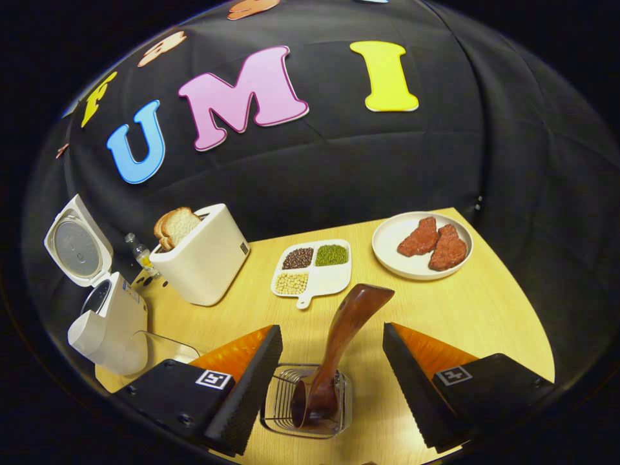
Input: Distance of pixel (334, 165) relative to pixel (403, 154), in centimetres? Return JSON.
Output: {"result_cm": 20.5}
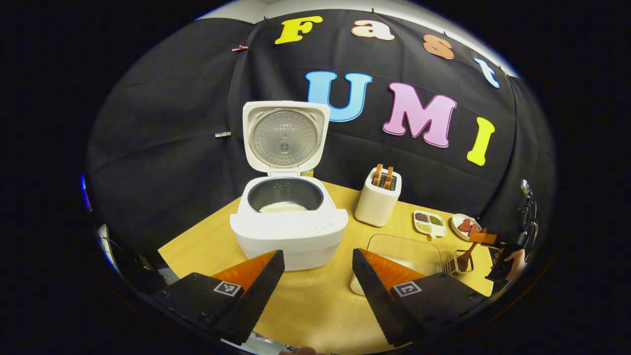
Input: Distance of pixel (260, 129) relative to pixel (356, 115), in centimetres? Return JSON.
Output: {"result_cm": 47.8}
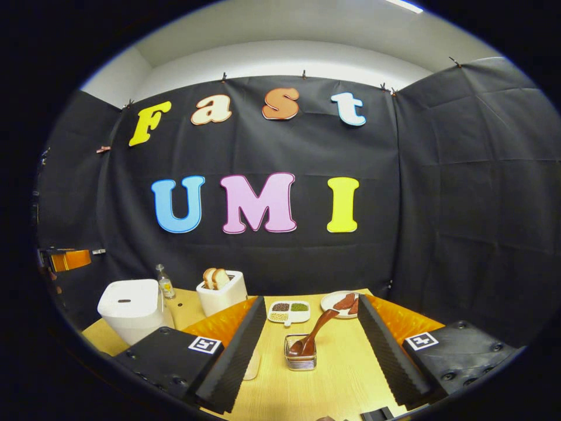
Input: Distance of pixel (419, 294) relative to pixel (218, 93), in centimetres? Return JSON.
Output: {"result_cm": 168.0}
